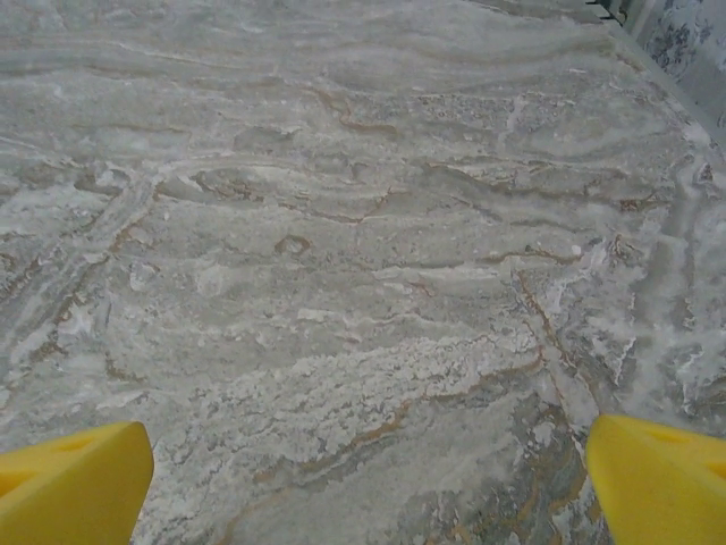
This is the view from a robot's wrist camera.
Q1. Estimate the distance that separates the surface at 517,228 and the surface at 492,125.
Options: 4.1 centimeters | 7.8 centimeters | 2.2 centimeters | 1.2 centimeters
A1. 7.8 centimeters

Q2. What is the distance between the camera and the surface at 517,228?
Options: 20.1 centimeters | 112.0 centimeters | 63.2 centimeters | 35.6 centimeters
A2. 20.1 centimeters

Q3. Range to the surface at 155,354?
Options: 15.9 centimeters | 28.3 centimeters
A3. 15.9 centimeters

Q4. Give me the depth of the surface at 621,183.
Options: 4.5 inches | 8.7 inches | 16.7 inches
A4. 8.7 inches

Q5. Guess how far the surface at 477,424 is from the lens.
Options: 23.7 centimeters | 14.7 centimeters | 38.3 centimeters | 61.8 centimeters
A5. 14.7 centimeters

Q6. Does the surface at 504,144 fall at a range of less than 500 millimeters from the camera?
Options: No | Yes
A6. Yes

